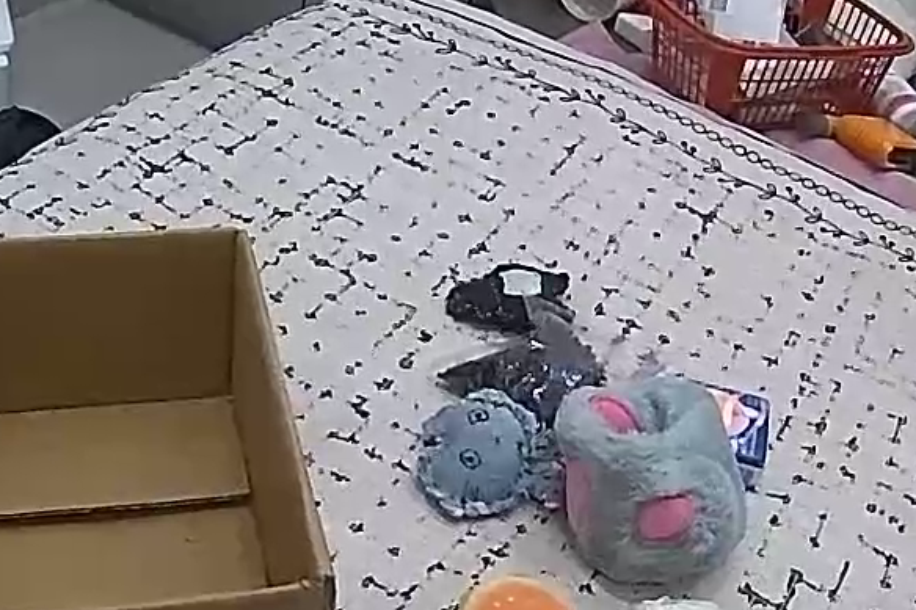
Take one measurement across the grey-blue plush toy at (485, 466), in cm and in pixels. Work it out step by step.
Real span ~ 5.4 cm
Opposite edges: (461, 399), (502, 513)
Span in pixels = sqrt((502 - 461)**2 + (513 - 399)**2) = 121 px
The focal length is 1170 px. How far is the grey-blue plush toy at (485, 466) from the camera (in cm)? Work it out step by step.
Distance = focal length * real span / span in pixels = 1170 * 5.4 / 121 = 52.2 cm
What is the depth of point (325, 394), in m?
0.545
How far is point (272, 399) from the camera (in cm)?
41.3
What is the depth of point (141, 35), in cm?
170.3
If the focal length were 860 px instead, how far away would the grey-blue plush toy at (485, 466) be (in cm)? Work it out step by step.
Distance = focal length * real span / span in pixels = 860 * 5.4 / 121 = 38.4 cm
